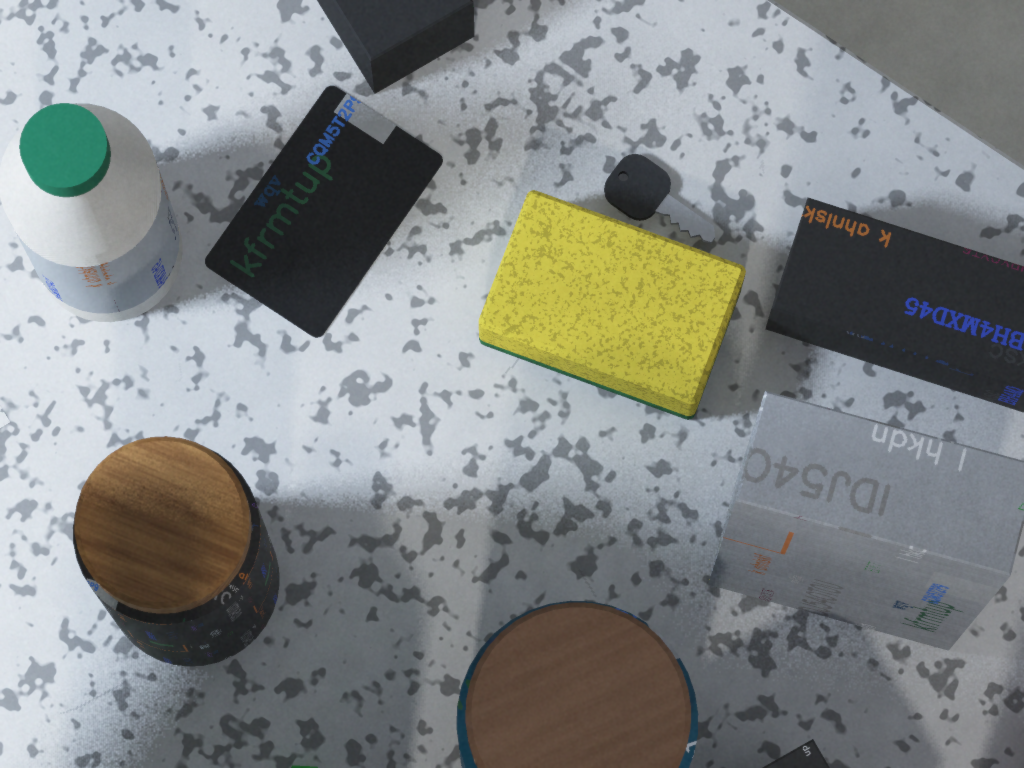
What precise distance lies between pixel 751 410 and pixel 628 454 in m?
0.049

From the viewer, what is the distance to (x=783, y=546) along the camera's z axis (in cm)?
127.9

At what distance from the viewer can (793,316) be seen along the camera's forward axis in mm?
1384

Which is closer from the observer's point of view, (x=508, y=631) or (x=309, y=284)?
(x=508, y=631)

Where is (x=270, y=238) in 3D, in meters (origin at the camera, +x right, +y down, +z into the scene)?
(-0.092, -0.055, 1.424)

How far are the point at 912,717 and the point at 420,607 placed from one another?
0.613 feet

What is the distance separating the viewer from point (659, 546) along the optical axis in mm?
1401

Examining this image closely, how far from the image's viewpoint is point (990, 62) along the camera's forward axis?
233.8cm

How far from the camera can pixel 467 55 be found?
56.70 inches

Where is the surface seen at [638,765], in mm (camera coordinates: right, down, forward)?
(42, 127, 1243)

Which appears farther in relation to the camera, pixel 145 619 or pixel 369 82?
pixel 369 82

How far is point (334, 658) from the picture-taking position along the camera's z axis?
4.567 feet

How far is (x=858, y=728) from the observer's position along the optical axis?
1.386 m

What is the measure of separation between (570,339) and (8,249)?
21.9 cm

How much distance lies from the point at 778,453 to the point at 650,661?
0.277 feet

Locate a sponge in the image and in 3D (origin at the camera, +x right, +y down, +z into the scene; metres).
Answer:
(610, 304), at (0.036, -0.029, 1.387)

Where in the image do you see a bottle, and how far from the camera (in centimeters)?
(91, 211), 130.1 centimeters

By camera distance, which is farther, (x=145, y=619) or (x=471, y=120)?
(x=471, y=120)

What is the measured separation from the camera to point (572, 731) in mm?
1246
